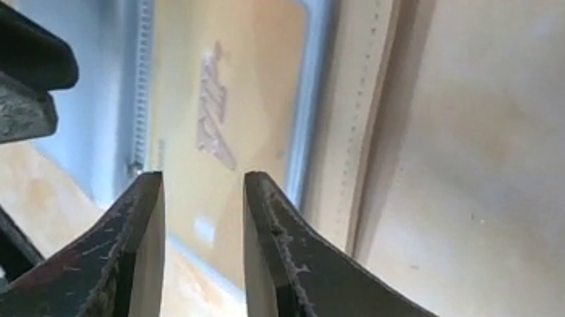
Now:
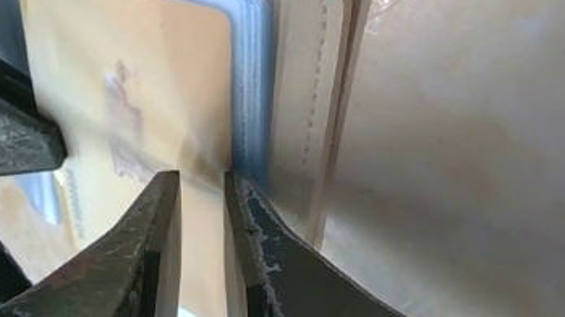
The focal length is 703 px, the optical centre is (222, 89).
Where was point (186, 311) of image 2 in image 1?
[219, 278]
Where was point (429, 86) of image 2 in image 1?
[459, 73]
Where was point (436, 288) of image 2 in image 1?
[458, 239]
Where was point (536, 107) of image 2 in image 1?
[546, 87]
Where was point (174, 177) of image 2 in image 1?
moved
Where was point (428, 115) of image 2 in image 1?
[456, 97]
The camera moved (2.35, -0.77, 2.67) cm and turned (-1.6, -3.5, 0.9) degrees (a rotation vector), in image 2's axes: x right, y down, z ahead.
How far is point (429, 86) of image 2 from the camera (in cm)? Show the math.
Match in image 1: (459, 73)
Lens distortion: small
Corrected for the turn = (459, 73) rotated by (1.6, 3.5, -0.9) degrees = (508, 49)
Parallax in x = 508 - 429 = 79 px
Pixels from centre = 508 - 222 = 286 px
Depth = (focal length * move right - pixels from centre * move ahead) / parallax = (703 * 2.35 - 286 * 2.67) / 79 = (1652.05 - 763.62) / 79 = 888.43 / 79 = 11.2 cm
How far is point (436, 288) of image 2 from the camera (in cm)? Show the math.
Match in image 1: (458, 239)
Lens distortion: small
Corrected for the turn = (458, 239) rotated by (1.6, 3.5, -0.9) degrees = (508, 218)
Parallax in x = 508 - 436 = 72 px
Pixels from centre = 508 - 222 = 286 px
Depth = (focal length * move right - pixels from centre * move ahead) / parallax = (703 * 2.35 - 286 * 2.67) / 72 = (1652.05 - 763.62) / 72 = 888.43 / 72 = 12.3 cm
